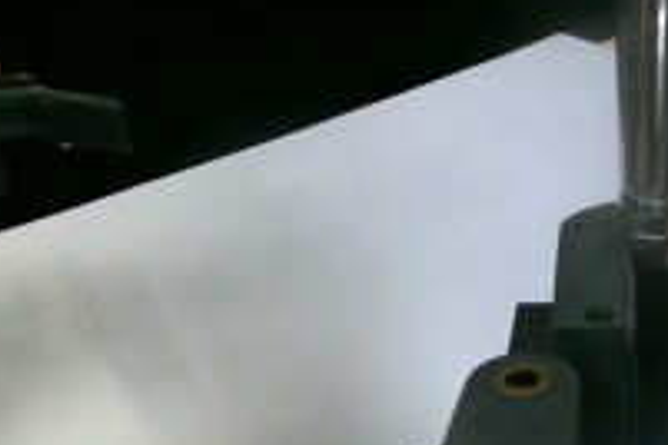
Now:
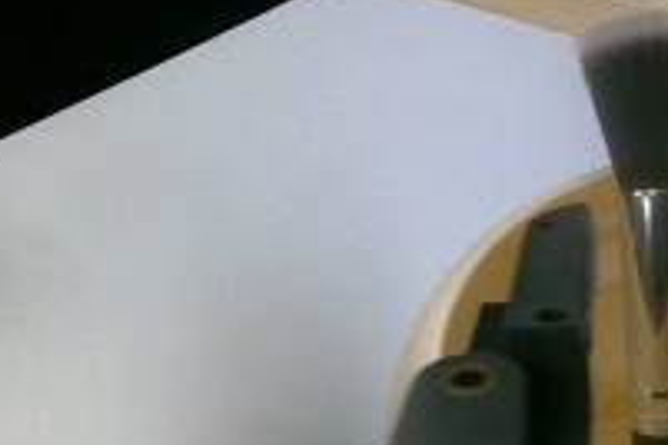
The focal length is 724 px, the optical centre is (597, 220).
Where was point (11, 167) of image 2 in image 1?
[296, 159]
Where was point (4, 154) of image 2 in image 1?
[287, 147]
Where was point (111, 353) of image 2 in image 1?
[411, 327]
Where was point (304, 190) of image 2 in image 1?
[557, 218]
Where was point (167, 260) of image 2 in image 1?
[446, 258]
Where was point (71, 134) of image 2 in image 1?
[341, 138]
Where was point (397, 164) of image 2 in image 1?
hidden
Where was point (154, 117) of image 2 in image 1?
[412, 135]
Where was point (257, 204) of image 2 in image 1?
[517, 223]
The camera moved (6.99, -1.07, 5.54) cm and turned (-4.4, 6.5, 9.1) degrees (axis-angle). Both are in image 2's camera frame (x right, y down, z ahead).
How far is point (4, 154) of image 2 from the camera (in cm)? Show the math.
Same point in image 1: (287, 147)
Lens distortion: small
With the camera's turn undone = (287, 147) rotated by (4.4, -6.5, -9.1) degrees = (169, 145)
Disparity in x = 169 − 4 = 165 px
Pixels from centre = 169 − 597 = -428 px
Depth = (focal length × move right − pixels from centre × move ahead) / disparity = (724 × 6.99 − (-428) × 5.54) / 165 = (5060.76 − (-2371.12)) / 165 = 7431.88 / 165 = 45.0 cm
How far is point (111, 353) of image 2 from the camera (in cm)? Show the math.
Same point in image 1: (411, 327)
Lens distortion: small
With the camera's turn undone = (411, 327) rotated by (4.4, -6.5, -9.1) degrees = (339, 309)
Disparity in x = 339 − 111 = 228 px
Pixels from centre = 339 − 597 = -258 px
Depth = (focal length × move right − pixels from centre × move ahead) / disparity = (724 × 6.99 − (-258) × 5.54) / 228 = (5060.76 − (-1429.32)) / 228 = 6490.08 / 228 = 28.5 cm
